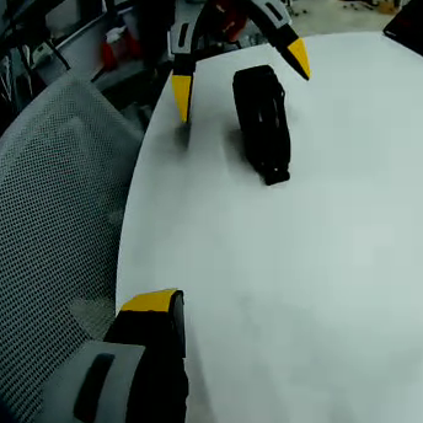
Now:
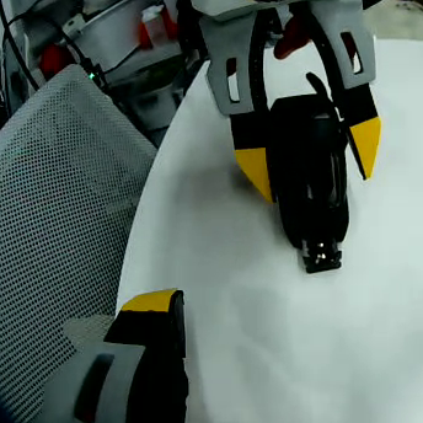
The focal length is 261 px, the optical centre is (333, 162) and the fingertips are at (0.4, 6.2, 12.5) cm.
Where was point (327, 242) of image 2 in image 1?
[280, 165]
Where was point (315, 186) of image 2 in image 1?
[264, 114]
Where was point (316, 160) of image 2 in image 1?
[266, 101]
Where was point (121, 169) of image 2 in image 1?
[112, 165]
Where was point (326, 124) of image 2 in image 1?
[269, 78]
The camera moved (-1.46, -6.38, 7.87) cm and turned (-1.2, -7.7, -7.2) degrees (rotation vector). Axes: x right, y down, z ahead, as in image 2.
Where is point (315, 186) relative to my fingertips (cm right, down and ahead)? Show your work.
In image 1: (264, 114)
Lens distortion: small
Without the rotation = (264, 114) rotated by (1.2, 7.7, 7.2) degrees = (307, 104)
Shift in y = 104 - 186 = -82 px
Pixels from centre = 104 - 162 = -58 px
Depth = (focal length · move down - pixels from centre · move ahead) / shift = (261 · (-6.38) - (-58) · 7.87) / (-82) = (-1665.18 - (-456.46)) / (-82) = -1208.72 / (-82) = 14.7 cm
Right of the camera = (x - centre x) · depth / focal length = (315 - 333) · 14.7 / 261 = -1.0 cm
Down from the camera = (y - centre y) · depth / focal length = (186 - 162) · 14.7 / 261 = 1.4 cm
From the fingertips = (right, down, depth) - fingertips = (-1.0, 1.4, 14.7) - (0.4, 6.2, 12.5) = (-1.4, -4.8, 2.2) cm
Between the fingers? no
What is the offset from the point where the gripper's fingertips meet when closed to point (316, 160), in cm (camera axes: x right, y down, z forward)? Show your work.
In image 1: (266, 101)
Lens distortion: too large to triangulate
Depth ≈ 14.5 cm
Right of the camera = (x - centre x) · depth / focal length = (316 - 333) · 14.5 / 261 = -0.9 cm
Down from the camera = (y - centre y) · depth / focal length = (160 - 162) · 14.5 / 261 = -0.1 cm
From the fingertips = (right, down, depth) - fingertips = (-0.9, -0.1, 14.5) - (0.4, 6.2, 12.5) = (-1.3, -6.3, 2.0) cm
Between the fingers? no
